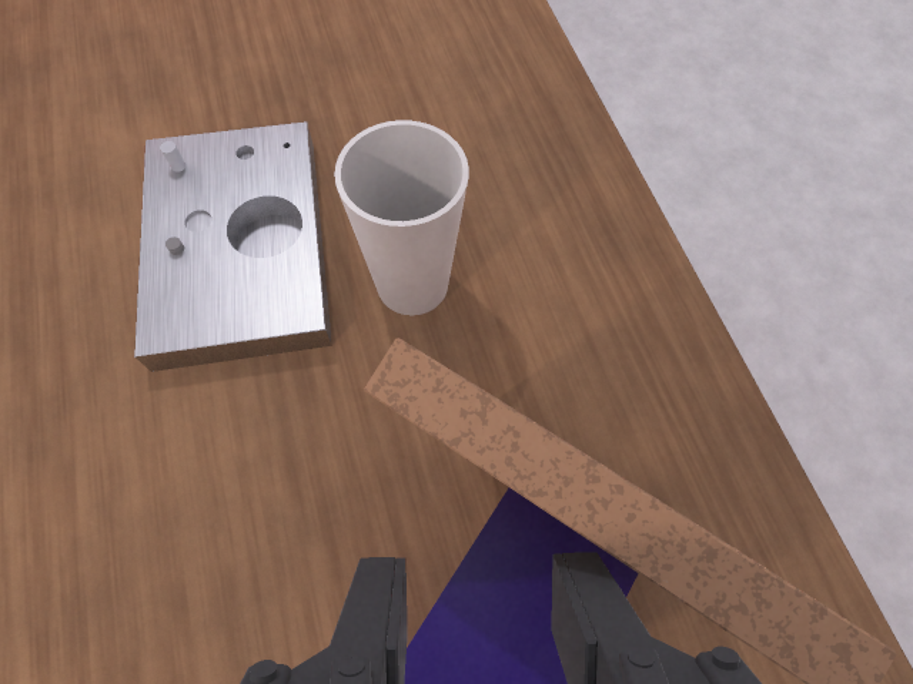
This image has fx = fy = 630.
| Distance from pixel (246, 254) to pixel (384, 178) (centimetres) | 12 cm |
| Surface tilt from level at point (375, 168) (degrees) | 85° |
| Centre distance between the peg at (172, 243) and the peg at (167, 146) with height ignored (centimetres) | 7 cm |
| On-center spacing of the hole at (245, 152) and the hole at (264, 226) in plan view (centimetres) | 6 cm |
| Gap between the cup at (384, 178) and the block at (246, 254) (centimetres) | 3 cm |
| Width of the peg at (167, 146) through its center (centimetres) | 1 cm |
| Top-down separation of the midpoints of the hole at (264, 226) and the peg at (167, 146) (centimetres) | 8 cm |
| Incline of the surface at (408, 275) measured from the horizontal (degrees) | 85° |
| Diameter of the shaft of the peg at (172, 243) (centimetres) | 1 cm |
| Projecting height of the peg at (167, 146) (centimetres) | 2 cm |
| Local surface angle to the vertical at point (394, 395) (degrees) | 71° |
